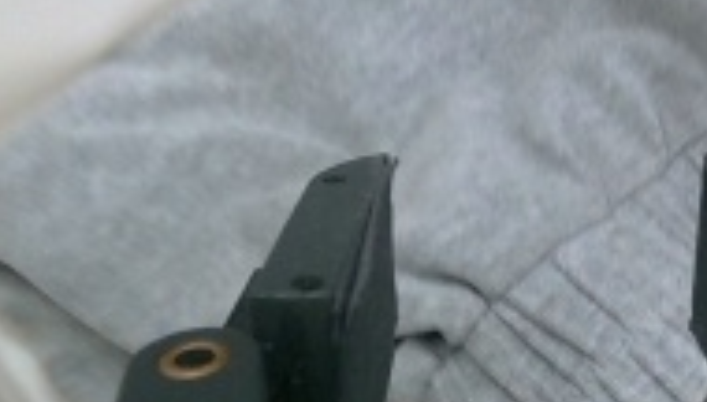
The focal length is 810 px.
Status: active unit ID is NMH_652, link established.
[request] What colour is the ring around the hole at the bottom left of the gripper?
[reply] The ring is a coppery brown colour.
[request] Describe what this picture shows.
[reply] A dark gripper finger is held over a piece of grey fabric with a seam and gathered folds, with part of another dark piece at the right edge.
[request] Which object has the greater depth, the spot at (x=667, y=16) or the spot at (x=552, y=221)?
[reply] The spot at (x=667, y=16).
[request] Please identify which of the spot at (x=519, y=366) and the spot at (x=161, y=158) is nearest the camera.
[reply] The spot at (x=519, y=366).
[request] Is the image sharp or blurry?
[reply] The image is rather blurry, with little fine detail.
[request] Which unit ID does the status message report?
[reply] The reported unit ID is NMH_652.
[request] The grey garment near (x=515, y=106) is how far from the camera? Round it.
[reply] About 21 centimeters.
